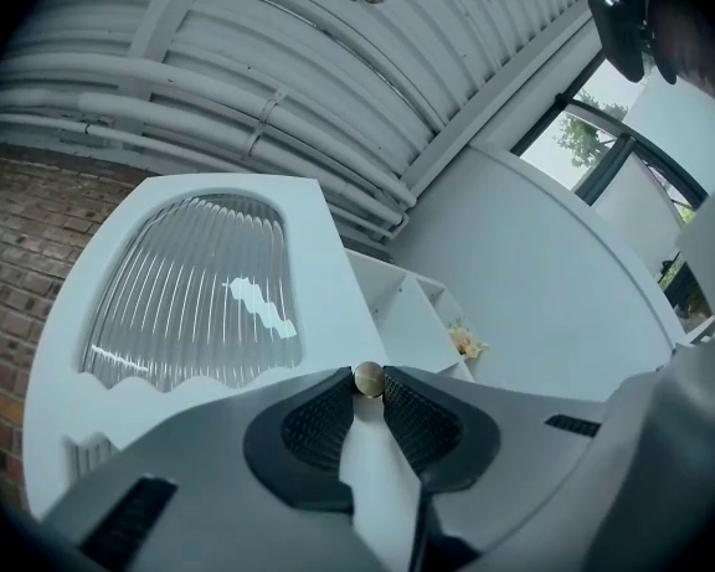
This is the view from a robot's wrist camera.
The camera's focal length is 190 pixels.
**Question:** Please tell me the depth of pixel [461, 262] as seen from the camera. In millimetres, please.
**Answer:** 1033 millimetres

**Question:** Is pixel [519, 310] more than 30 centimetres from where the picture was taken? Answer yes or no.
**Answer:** yes

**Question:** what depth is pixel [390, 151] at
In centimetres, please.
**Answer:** 119.5 centimetres

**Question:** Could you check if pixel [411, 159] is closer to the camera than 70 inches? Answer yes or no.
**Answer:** yes

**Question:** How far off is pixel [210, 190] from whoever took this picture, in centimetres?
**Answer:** 15.8 centimetres

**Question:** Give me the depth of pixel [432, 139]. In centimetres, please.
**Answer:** 117.4 centimetres

